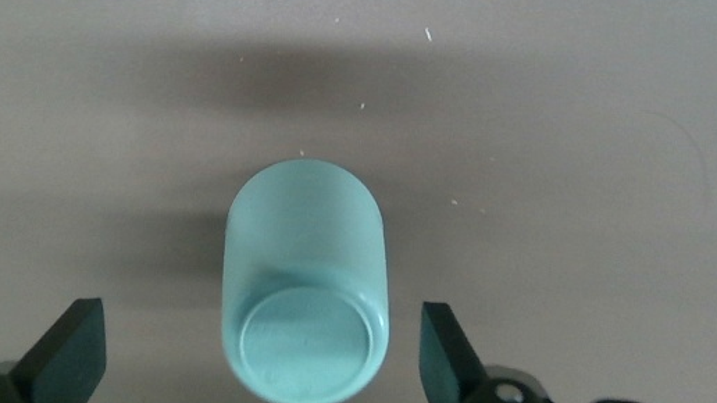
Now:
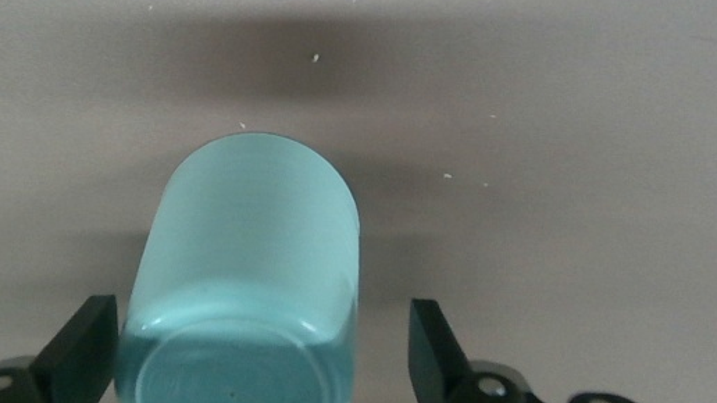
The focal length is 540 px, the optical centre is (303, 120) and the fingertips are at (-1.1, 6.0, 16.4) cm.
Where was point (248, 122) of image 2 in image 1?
[306, 150]
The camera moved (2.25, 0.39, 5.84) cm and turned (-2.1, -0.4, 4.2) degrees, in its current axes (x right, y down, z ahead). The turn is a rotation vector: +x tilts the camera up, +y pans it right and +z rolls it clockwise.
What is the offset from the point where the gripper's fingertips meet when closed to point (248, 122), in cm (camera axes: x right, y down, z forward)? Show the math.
In image 1: (306, 150)
Lens distortion: small
Corrected for the turn = (306, 150) rotated by (2.1, 0.4, -4.2) degrees = (311, 130)
Disparity in x = 311 - 248 = 63 px
Pixels from centre = 311 - 303 = 8 px
Depth = (focal length * move right - pixels from centre * move ahead) / disparity = (540 * 2.25 - 8 * 5.84) / 63 = (1215 - 46.72) / 63 = 1168.28 / 63 = 18.5 cm
Right of the camera = (x - centre x) * depth / focal length = (248 - 303) * 18.5 / 540 = -1.9 cm
Down from the camera = (y - centre y) * depth / focal length = (122 - 120) * 18.5 / 540 = 0.1 cm
From the fingertips = (right, down, depth) - fingertips = (-1.9, 0.1, 18.5) - (-1.1, 6.0, 16.4) = (-0.8, -5.9, 2.1) cm
Between the fingers? no
